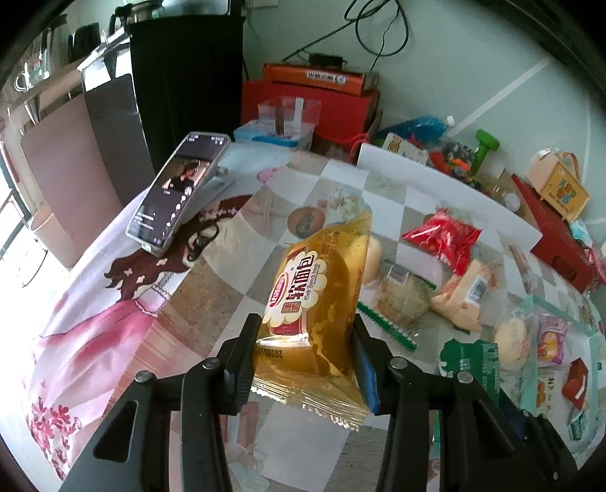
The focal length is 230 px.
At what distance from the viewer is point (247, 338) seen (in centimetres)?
9.2

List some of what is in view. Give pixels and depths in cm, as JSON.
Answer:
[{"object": "yellow soft-bread packet", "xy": [318, 298], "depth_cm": 9.4}, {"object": "phone", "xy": [177, 189], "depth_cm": 23.3}]

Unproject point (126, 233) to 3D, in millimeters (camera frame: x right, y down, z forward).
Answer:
(-210, -33, 220)

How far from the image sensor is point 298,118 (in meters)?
0.45

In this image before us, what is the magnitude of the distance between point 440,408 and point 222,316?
0.552 feet

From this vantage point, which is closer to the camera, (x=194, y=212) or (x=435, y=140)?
(x=194, y=212)

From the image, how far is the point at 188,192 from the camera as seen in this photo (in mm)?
230

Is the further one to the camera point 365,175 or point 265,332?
point 365,175

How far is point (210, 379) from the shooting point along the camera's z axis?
67 millimetres

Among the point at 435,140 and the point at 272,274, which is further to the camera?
the point at 435,140

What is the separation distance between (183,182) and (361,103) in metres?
0.37

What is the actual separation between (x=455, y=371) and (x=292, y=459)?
0.13 meters

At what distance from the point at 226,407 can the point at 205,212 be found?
24.1 cm

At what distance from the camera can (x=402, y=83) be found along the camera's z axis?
441mm

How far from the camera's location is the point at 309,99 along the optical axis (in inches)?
16.15

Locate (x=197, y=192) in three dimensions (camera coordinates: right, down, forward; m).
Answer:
(-0.117, -0.077, 0.235)

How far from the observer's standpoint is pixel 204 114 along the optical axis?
40.1 cm

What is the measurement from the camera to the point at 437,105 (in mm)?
440
